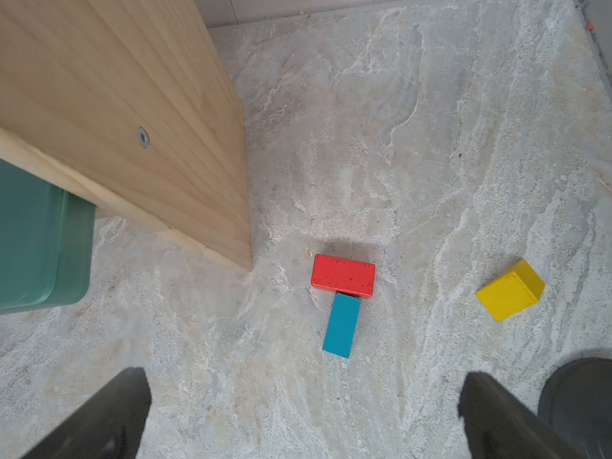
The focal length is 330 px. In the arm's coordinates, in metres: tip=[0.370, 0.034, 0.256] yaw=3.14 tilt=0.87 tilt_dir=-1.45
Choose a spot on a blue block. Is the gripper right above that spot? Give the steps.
Blue block: at (341, 327)
Spot straight below the gripper: (339, 354)
Offset right in the picture ≈ 0.002 m
Offset up in the picture ≈ 0.021 m
Picture right, in the arm's axes = (cos(yaw), sin(yaw)) = (cos(3.14), sin(3.14)) = (-1.000, 0.002)
Picture up, in the arm's axes = (-sin(yaw), cos(yaw)) = (-0.002, -1.000)
Move = offset right × picture right + offset up × picture up = 0.002 × (-1.000, 0.002) + 0.021 × (-0.002, -1.000) = (-0.002, -0.021) m
New position = tip + move = (0.370, 0.034) + (-0.002, -0.021) = (0.368, 0.013) m
Length of the move = √((-0.002)² + (-0.021)²) = 0.021 m
Lined up (within 0.02 m)? 0.021 ≥ 0.02, so no
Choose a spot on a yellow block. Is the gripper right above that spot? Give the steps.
Yellow block: at (515, 292)
Spot straight below the gripper: (339, 354)
Offset right in the picture ≈ 0.159 m
Offset up in the picture ≈ 0.048 m
Picture right, in the arm's axes = (cos(yaw), sin(yaw)) = (cos(3.14), sin(3.14)) = (-1.000, 0.002)
Picture up, in the arm's axes = (-sin(yaw), cos(yaw)) = (-0.002, -1.000)
Move = offset right × picture right + offset up × picture up = 0.159 × (-1.000, 0.002) + 0.048 × (-0.002, -1.000) = (-0.159, -0.048) m
New position = tip + move = (0.370, 0.034) + (-0.159, -0.048) = (0.211, -0.014) m
Length of the move = √((-0.159)² + (-0.048)²) = 0.166 m
Lined up (within 0.02 m)? 0.166 ≥ 0.02, so no
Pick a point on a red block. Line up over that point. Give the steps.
Red block: at (341, 275)
Spot straight below the gripper: (339, 354)
Offset right in the picture ≈ 0.004 m
Offset up in the picture ≈ 0.063 m
Picture right, in the arm's axes = (cos(yaw), sin(yaw)) = (cos(3.14), sin(3.14)) = (-1.000, 0.002)
Picture up, in the arm's axes = (-sin(yaw), cos(yaw)) = (-0.002, -1.000)
Move = offset right × picture right + offset up × picture up = 0.004 × (-1.000, 0.002) + 0.063 × (-0.002, -1.000) = (-0.004, -0.063) m
New position = tip + move = (0.370, 0.034) + (-0.004, -0.063) = (0.366, -0.029) m
Length of the move = √((-0.004)² + (-0.063)²) = 0.063 m
Lined up before moving (within 0.02 m)? 0.063 ≥ 0.02, so no
